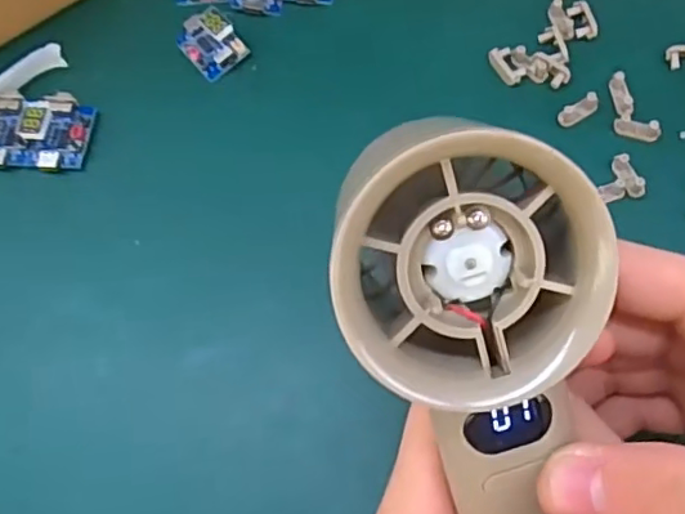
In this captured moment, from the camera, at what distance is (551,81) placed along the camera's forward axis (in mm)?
299

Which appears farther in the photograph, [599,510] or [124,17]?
[124,17]

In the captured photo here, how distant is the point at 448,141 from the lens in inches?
5.40

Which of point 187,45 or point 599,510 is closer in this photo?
point 599,510

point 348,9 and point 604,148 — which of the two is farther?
point 348,9

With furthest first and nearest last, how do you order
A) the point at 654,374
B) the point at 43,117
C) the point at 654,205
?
1. the point at 43,117
2. the point at 654,205
3. the point at 654,374

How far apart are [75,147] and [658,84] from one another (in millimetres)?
249

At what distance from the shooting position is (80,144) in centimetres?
31.4

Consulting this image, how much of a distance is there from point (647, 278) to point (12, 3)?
284 mm

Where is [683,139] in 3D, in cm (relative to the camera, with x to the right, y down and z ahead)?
(14.4, -5.0, 28.5)

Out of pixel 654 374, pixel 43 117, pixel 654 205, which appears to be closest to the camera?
pixel 654 374

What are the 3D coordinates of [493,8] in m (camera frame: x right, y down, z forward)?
(0.070, -0.115, 0.321)

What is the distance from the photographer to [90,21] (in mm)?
341

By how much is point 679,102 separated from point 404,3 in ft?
0.436

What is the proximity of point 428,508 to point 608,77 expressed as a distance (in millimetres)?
207

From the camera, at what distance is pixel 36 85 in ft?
1.084

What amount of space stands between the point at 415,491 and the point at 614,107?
19.3 cm

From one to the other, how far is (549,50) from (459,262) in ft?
0.617

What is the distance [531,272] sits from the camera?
15.0 centimetres

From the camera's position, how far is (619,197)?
27.9cm

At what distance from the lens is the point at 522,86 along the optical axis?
0.304 meters

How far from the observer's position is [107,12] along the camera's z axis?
34.2cm

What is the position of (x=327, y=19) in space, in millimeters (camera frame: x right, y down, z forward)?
(-6, -109, 330)
